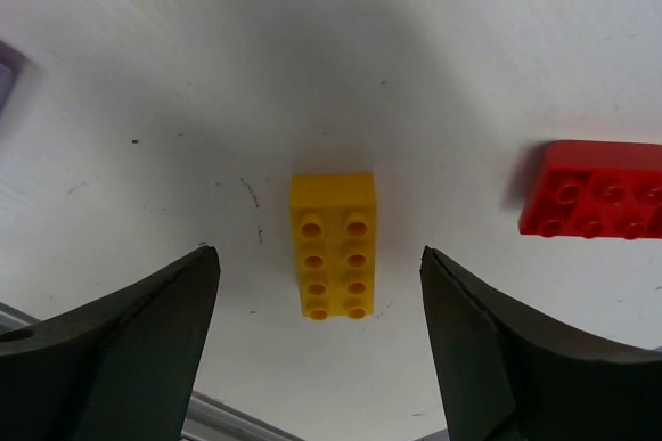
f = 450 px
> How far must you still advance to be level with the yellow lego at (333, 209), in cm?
Roughly 2 cm.
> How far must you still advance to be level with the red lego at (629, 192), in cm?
2 cm more.
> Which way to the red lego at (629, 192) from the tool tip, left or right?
That's right.
